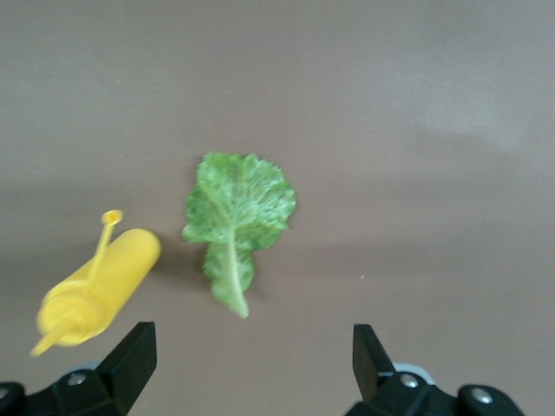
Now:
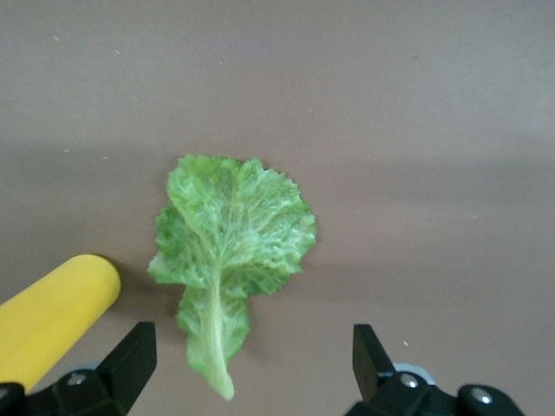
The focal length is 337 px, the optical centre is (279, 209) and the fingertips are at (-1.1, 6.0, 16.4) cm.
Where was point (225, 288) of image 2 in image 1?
[237, 242]
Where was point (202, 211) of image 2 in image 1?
[220, 189]
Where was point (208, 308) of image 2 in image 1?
[227, 256]
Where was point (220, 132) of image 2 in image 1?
[228, 137]
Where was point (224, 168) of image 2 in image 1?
[231, 162]
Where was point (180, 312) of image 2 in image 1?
[206, 262]
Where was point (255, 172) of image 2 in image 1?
[253, 162]
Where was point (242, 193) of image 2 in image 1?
[245, 177]
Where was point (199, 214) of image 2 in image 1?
[218, 191]
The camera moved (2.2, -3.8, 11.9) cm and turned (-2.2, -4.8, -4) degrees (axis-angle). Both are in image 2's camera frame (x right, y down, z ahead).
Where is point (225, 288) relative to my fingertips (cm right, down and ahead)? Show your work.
In image 1: (237, 242)
Lens distortion: small
With the camera's turn undone = (237, 242) rotated by (2.2, 4.8, 4) degrees = (264, 227)
Disparity in y = 227 - 288 = -61 px
Pixels from centre = 227 - 209 = 18 px
Depth = (focal length * move down - pixels from centre * move ahead) / disparity = (337 * (-3.8) - 18 * 11.9) / (-61) = (-1280.6 - 214.2) / (-61) = -1494.8 / (-61) = 24.5 cm
Right of the camera = (x - centre x) * depth / focal length = (225 - 279) * 24.5 / 337 = -3.9 cm
Down from the camera = (y - centre y) * depth / focal length = (288 - 209) * 24.5 / 337 = 5.7 cm
From the fingertips = (right, down, depth) - fingertips = (-3.9, 5.7, 24.5) - (-1.1, 6.0, 16.4) = (-2.8, -0.3, 8.1) cm
Is that point where the fingertips would close? no
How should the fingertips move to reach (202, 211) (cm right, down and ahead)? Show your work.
In image 1: (220, 189)
Lens distortion: small
With the camera's turn undone = (220, 189) rotated by (2.2, 4.8, 4) degrees = (251, 173)
Disparity in x = 251 - 202 = 49 px
Pixels from centre = 251 - 279 = -28 px
Depth = (focal length * move right - pixels from centre * move ahead) / disparity = (337 * 2.2 - (-28) * 11.9) / 49 = (741.4 - (-333.2)) / 49 = 1074.6 / 49 = 21.9 cm
Right of the camera = (x - centre x) * depth / focal length = (202 - 279) * 21.9 / 337 = -5.0 cm
Down from the camera = (y - centre y) * depth / focal length = (211 - 209) * 21.9 / 337 = 0.1 cm
From the fingertips = (right, down, depth) - fingertips = (-5.0, 0.1, 21.9) - (-1.1, 6.0, 16.4) = (-3.9, -5.9, 5.5) cm
Is that point where the fingertips would close? no
